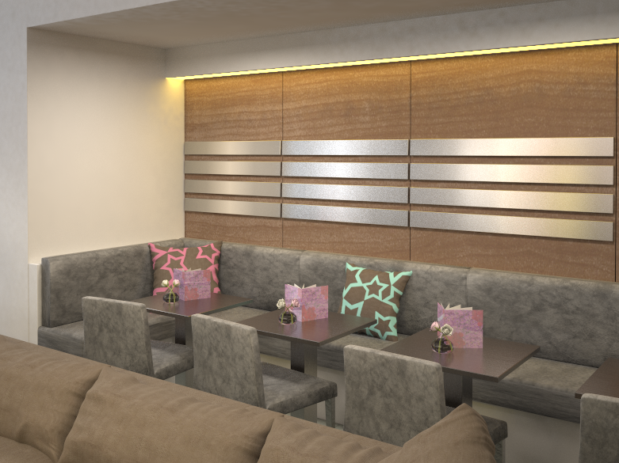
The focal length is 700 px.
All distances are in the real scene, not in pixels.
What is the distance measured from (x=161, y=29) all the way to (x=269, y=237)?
1.51 m

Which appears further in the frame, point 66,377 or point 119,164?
point 119,164

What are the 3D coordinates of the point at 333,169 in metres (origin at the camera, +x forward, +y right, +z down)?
(4.29, 0.14, -0.38)

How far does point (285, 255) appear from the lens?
435cm

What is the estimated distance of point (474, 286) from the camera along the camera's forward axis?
12.1ft

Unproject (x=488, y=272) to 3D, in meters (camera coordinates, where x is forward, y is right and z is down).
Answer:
(3.66, 0.91, 0.20)

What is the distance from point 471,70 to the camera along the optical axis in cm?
375

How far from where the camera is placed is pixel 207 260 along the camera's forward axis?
178 inches

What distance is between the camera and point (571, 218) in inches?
140

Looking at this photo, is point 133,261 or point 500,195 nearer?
point 500,195

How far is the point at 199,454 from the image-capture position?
2.14m

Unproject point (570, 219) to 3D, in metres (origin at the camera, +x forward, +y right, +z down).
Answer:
(3.54, 1.29, -0.06)

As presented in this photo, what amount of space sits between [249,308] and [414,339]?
166 centimetres

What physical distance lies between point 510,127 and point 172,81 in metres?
2.38

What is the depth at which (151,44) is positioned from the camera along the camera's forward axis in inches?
179

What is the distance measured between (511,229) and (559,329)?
0.55 m

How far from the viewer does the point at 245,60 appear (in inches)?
172

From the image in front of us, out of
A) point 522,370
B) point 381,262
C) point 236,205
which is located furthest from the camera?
point 236,205

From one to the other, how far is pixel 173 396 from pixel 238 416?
0.93 ft

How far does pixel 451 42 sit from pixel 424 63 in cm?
31

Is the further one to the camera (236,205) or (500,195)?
(236,205)

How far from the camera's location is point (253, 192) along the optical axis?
183 inches

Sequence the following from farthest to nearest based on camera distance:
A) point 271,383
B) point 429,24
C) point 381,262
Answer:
point 381,262
point 429,24
point 271,383
